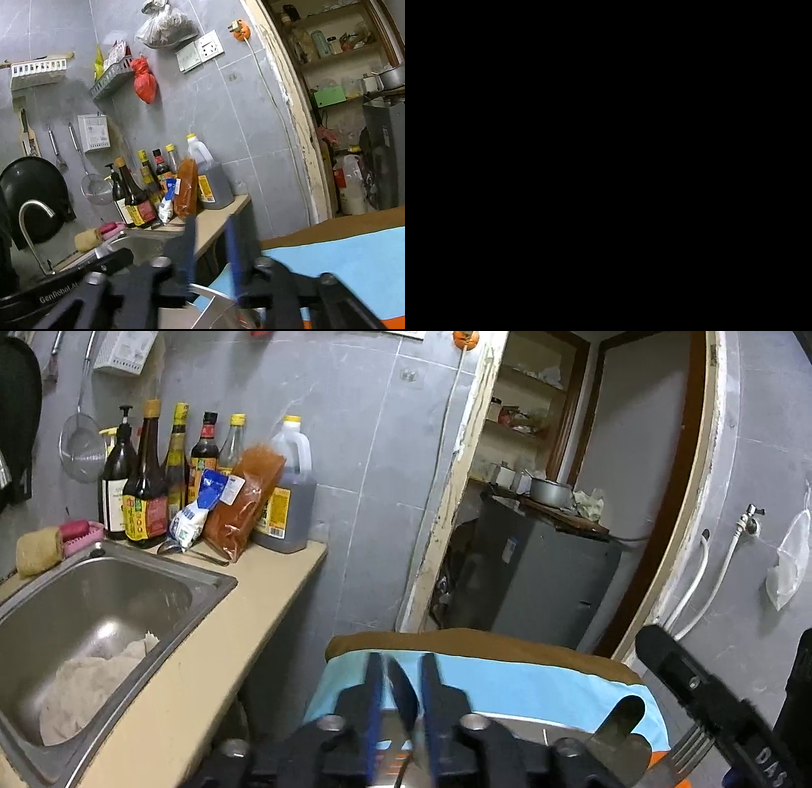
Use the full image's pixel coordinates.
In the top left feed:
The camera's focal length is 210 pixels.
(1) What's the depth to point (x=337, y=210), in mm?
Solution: 1385 millimeters.
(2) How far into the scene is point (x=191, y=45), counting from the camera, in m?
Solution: 0.639 meters.
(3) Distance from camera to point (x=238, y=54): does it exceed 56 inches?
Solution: No.
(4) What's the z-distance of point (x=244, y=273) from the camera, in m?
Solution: 0.080 meters.
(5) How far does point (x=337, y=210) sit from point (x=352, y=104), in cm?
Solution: 89.0 centimeters.
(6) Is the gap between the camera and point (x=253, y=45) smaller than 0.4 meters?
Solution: No.
